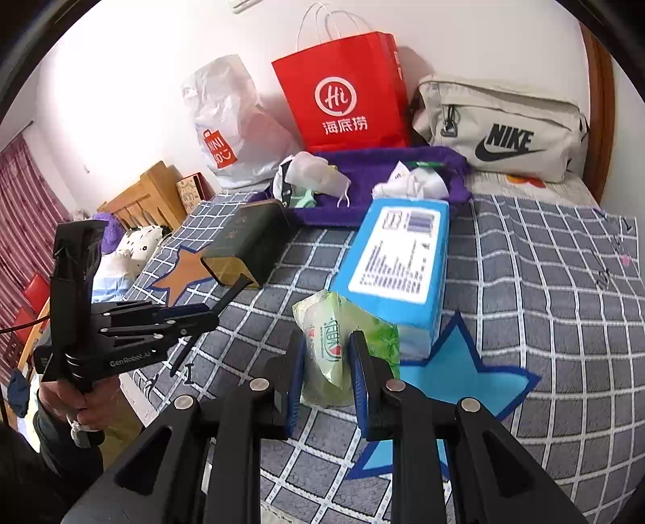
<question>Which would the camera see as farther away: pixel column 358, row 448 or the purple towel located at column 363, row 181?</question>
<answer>the purple towel located at column 363, row 181</answer>
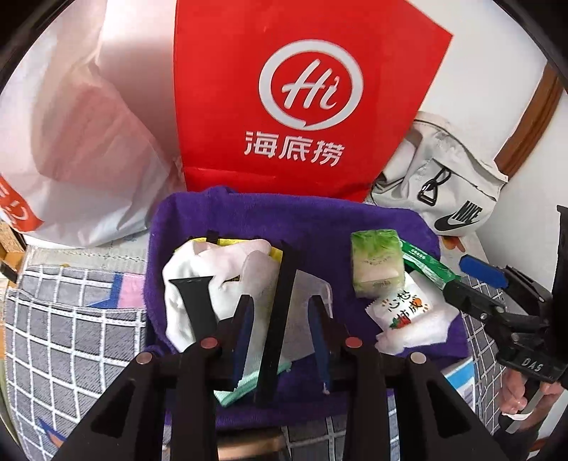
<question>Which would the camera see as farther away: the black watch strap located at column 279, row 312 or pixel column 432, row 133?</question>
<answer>pixel column 432, row 133</answer>
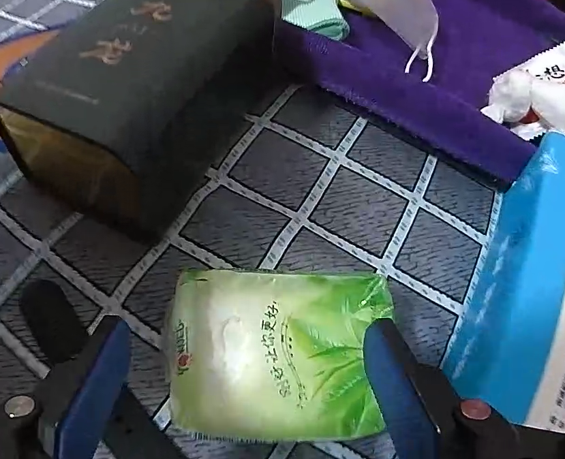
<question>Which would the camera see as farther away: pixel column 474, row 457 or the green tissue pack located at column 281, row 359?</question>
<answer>the green tissue pack located at column 281, row 359</answer>
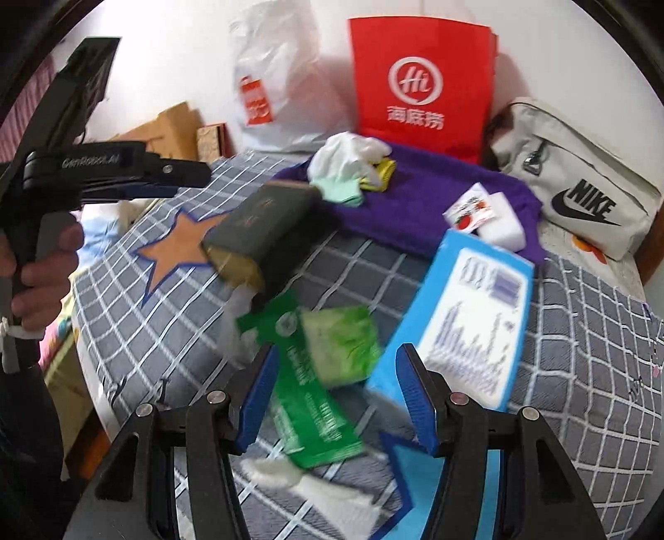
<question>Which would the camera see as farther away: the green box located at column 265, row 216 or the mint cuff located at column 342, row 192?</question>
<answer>the mint cuff</answer>
